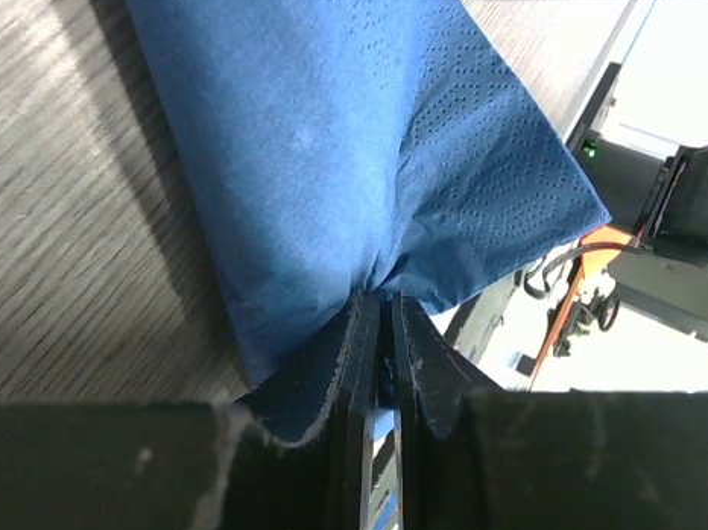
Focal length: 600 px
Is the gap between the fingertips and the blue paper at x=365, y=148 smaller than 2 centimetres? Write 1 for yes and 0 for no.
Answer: 0
